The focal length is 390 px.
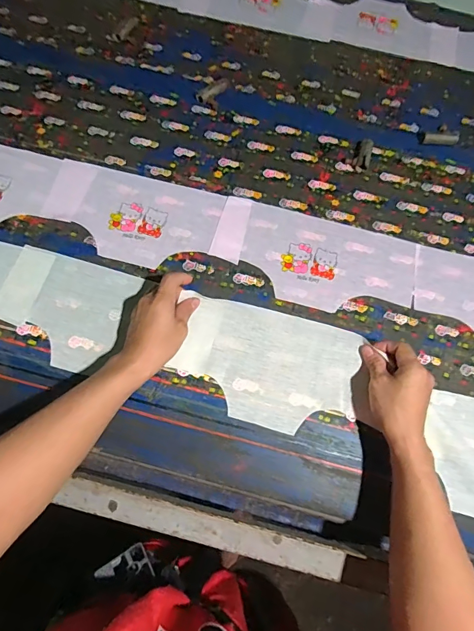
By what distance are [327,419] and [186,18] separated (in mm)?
825

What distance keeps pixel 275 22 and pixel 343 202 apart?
454 mm

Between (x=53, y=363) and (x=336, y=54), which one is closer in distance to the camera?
(x=53, y=363)

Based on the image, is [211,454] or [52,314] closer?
[211,454]

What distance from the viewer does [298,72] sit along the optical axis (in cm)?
75.2

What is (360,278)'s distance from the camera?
0.589 m

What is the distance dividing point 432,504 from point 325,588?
1043mm

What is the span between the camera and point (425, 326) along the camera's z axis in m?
0.569

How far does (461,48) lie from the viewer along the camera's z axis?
80.4cm

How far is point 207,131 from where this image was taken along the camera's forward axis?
0.683 metres

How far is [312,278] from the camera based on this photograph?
582 mm

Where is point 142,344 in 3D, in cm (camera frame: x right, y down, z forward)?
(-11.2, 3.5, 46.8)

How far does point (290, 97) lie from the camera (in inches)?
28.61

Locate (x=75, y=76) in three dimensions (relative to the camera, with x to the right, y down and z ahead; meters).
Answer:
(-0.298, -0.440, 0.724)

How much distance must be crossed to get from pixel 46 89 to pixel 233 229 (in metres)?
0.447

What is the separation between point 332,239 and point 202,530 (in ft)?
1.466

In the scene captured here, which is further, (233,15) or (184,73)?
(233,15)

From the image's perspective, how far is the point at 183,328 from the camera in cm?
50.0

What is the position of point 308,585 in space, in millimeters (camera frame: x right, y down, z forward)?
(224, 839, 1224)

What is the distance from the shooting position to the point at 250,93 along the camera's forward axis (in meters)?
0.724

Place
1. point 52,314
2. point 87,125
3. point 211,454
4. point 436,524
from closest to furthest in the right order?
point 436,524
point 211,454
point 52,314
point 87,125

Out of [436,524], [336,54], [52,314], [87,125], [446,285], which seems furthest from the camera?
[336,54]

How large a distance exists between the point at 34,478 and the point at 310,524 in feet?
1.155
